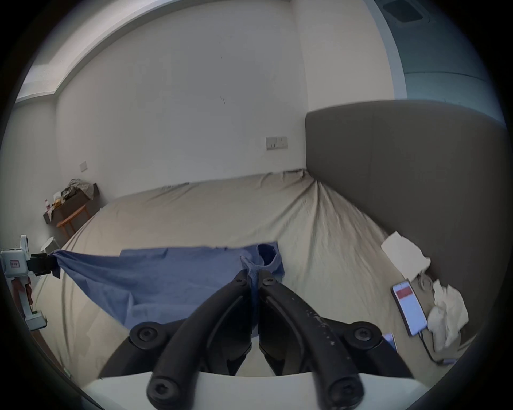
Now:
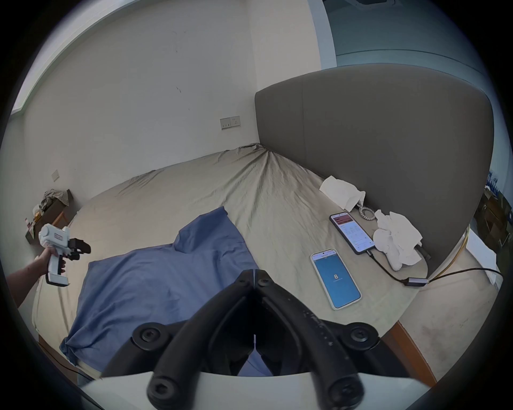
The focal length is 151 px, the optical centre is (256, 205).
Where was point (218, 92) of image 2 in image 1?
[265, 107]
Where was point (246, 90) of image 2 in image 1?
[295, 109]
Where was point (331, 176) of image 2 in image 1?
[396, 232]
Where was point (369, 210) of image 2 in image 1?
[429, 279]
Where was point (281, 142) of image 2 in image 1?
[335, 176]
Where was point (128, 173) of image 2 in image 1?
[159, 181]
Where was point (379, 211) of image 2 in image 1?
[438, 281]
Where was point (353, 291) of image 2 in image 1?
out of view
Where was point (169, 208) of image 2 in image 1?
[199, 243]
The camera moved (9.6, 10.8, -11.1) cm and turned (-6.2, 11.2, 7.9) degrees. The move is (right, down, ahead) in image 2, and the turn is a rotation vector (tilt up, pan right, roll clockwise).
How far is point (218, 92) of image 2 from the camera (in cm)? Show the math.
Match in image 1: (265, 107)
Lens distortion: too large to triangulate
Depth ≈ 103.3 cm
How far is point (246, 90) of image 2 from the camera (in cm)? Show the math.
Match in image 1: (295, 109)
Lens distortion: too large to triangulate
Depth ≈ 109.1 cm
